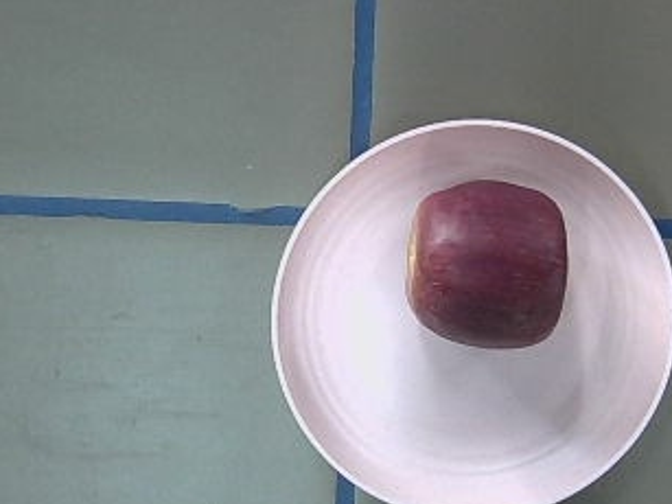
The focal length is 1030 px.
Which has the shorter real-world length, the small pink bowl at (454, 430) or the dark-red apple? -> the dark-red apple
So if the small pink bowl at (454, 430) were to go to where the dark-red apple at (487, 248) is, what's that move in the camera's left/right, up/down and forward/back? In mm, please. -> 8 mm right, 88 mm up, 89 mm back
